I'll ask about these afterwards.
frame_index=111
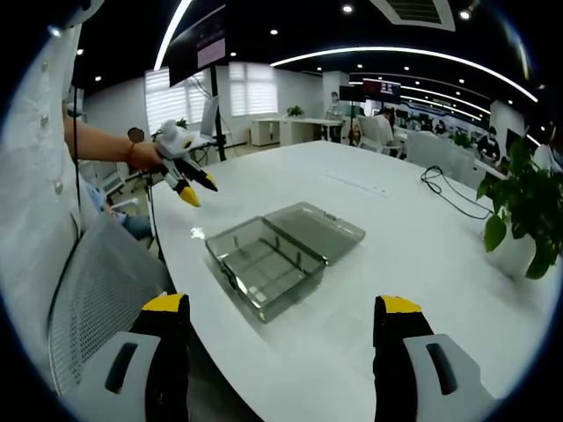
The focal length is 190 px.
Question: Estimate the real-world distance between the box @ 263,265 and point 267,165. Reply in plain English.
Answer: Looks like 0.56 m.

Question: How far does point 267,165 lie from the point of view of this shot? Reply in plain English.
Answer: About 0.77 m.

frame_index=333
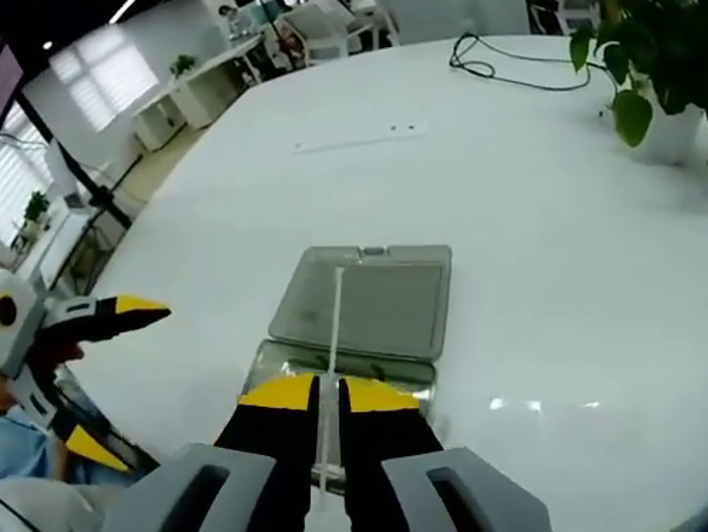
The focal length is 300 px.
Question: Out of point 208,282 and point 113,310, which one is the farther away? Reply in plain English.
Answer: Point 208,282, I'd say.

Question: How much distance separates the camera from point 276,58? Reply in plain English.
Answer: That's 3.32 m.

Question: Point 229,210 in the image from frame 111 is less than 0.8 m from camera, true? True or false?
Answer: true

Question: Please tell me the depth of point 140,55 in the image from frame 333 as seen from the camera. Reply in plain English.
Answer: I'd say 3.32 m.

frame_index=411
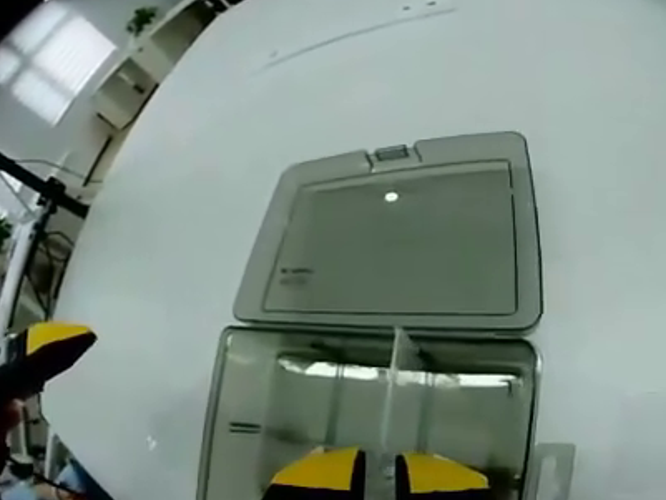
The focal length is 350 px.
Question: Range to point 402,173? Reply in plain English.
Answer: I'd estimate 0.21 m.

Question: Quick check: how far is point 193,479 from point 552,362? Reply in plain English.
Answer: roughly 0.26 m

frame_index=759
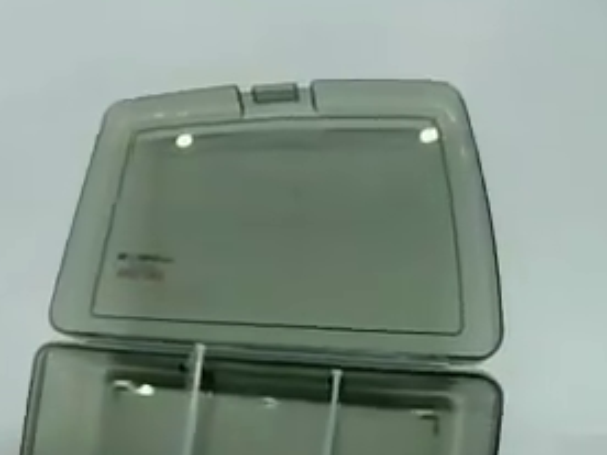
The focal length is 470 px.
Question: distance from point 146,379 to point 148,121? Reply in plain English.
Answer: My estimate is 0.12 m.

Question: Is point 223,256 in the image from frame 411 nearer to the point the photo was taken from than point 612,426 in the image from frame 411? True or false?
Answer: false

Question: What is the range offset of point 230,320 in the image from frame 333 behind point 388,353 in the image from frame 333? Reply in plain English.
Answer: It's 0.12 m deeper.

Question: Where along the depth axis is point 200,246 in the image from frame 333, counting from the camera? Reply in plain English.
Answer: 0.48 m from the camera.

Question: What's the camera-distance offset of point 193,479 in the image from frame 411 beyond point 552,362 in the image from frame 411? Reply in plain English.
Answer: By about 0.07 m.

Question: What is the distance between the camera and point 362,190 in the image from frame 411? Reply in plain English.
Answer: Approximately 0.22 m.

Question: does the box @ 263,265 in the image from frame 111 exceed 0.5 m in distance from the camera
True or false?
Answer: false

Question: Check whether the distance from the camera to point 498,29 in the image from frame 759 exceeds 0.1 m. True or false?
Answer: true

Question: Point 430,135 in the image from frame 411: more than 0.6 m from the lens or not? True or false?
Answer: false

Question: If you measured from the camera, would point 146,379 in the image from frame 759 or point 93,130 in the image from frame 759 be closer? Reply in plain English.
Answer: Point 146,379 in the image from frame 759 is in front.

